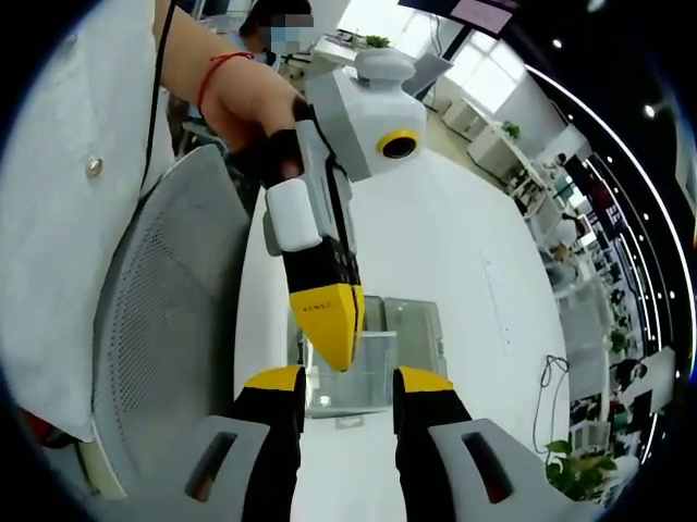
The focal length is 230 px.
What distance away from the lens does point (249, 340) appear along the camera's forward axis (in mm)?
270

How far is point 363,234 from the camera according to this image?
431 mm

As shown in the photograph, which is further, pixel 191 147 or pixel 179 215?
pixel 191 147

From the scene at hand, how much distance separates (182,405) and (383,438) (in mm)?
275

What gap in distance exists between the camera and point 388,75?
10.0 centimetres

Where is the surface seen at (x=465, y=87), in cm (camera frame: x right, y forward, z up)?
(236.8, 317.3, 363.2)

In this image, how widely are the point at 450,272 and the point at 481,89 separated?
5.141 m

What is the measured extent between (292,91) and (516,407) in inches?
28.05

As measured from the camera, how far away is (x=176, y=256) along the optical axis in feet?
0.665

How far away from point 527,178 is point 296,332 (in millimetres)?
3750

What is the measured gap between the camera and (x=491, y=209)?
768mm

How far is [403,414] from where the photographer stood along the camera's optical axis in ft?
0.223

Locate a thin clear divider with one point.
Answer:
[365, 357]

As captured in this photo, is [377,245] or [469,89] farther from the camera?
[469,89]

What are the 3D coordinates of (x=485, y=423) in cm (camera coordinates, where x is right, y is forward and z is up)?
(4.2, 5.0, -4.9)

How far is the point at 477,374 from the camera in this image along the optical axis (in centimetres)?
38.3

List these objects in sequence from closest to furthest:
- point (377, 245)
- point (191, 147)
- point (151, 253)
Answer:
point (151, 253), point (377, 245), point (191, 147)

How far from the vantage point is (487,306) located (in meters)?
0.486
